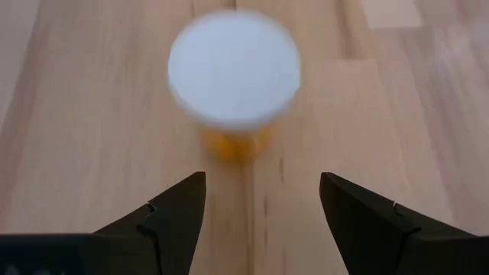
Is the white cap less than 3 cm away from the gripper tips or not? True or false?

False

